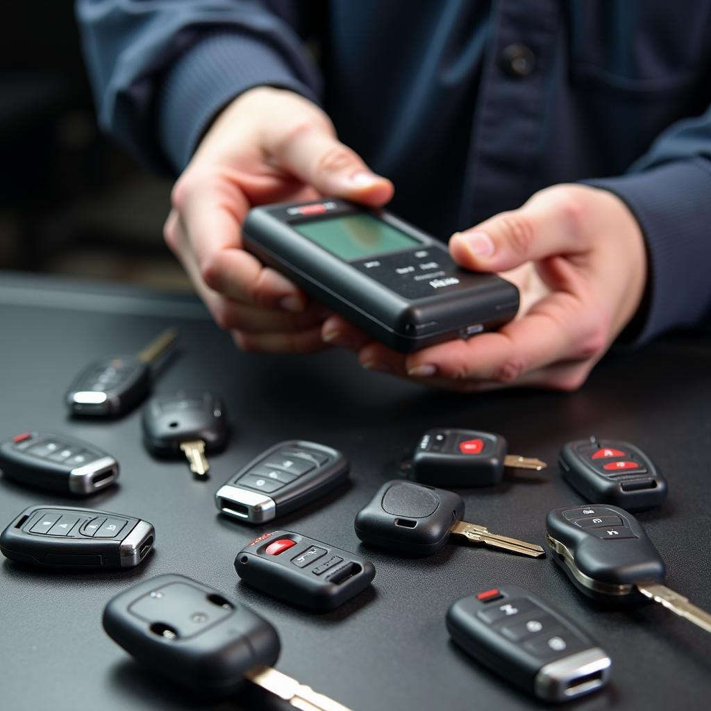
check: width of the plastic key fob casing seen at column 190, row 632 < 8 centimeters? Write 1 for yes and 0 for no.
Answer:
1
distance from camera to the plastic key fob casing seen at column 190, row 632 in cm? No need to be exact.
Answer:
about 45 centimeters
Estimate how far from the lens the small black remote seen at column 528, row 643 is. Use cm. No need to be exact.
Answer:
about 45 centimeters
